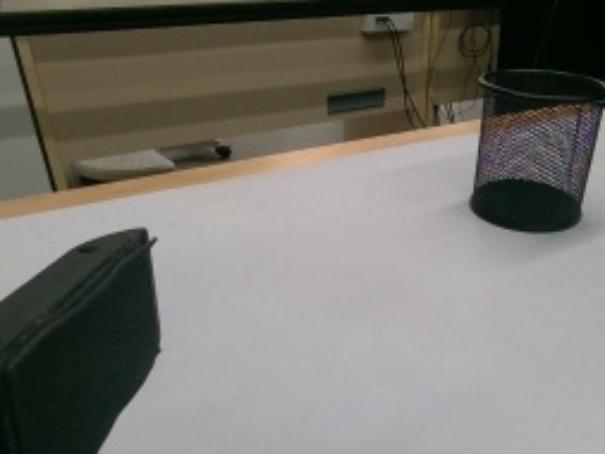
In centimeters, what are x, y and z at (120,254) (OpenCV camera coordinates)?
(-2.8, 0.4, 8.5)

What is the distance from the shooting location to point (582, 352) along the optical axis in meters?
0.245

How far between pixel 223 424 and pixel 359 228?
0.614 ft

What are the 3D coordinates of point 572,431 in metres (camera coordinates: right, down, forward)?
(0.111, 0.084, 0.205)

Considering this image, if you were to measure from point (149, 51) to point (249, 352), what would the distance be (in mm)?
1278

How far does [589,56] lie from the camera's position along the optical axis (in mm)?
1456

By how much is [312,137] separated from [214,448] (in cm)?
187.8

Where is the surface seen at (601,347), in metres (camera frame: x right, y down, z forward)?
(0.149, 0.060, 0.247)

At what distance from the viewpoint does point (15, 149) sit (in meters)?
1.318

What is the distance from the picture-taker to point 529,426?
20.9cm

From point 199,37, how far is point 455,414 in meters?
1.362

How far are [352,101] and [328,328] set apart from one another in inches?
58.28

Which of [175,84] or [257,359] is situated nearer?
[257,359]

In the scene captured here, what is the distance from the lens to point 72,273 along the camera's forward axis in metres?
0.078

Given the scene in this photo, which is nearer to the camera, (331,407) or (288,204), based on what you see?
(331,407)

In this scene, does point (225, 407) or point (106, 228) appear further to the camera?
point (106, 228)

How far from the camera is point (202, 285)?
1.043 feet

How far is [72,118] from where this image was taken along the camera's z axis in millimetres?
1380

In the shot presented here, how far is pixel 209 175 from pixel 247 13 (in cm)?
70.7

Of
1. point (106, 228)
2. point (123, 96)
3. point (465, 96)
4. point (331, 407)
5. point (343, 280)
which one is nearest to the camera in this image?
point (331, 407)

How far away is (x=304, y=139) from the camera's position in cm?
207.5

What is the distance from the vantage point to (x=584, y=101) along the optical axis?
1.013ft

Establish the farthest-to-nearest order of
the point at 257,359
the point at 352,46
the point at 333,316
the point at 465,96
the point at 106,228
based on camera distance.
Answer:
the point at 465,96, the point at 352,46, the point at 106,228, the point at 333,316, the point at 257,359
